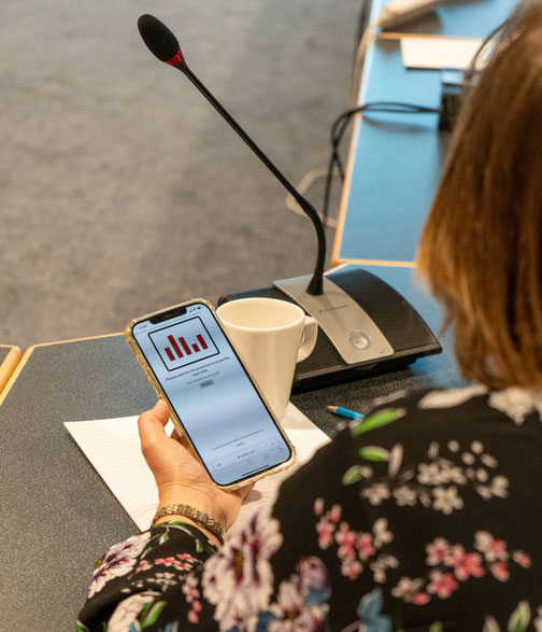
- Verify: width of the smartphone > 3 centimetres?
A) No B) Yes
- B
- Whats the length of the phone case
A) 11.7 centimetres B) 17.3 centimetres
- B
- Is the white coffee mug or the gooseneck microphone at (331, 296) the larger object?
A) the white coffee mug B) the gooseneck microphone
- B
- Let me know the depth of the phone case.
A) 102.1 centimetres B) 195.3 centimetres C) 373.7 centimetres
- A
